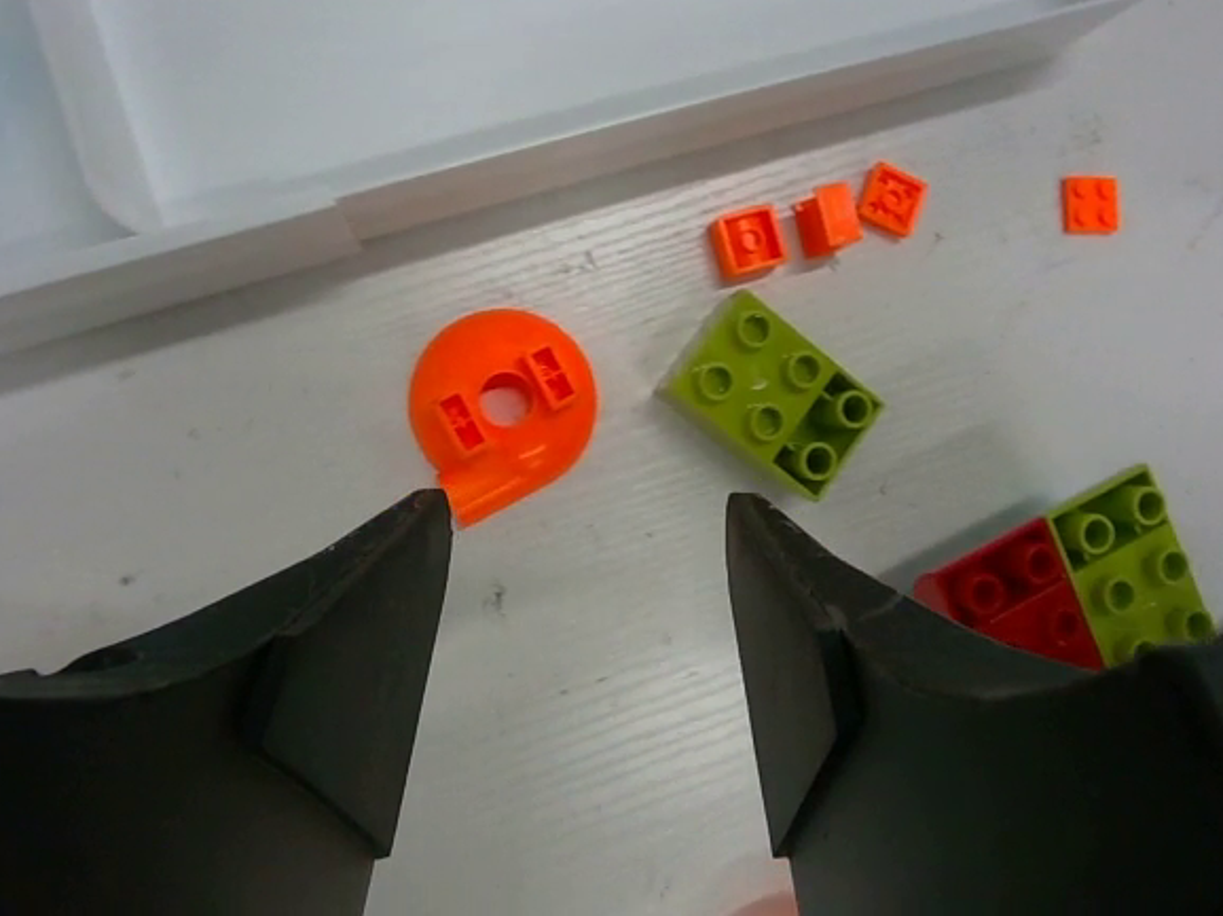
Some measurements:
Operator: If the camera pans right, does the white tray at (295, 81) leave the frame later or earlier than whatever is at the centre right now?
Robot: earlier
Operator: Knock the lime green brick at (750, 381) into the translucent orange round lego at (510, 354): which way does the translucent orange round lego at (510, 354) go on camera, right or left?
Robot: left
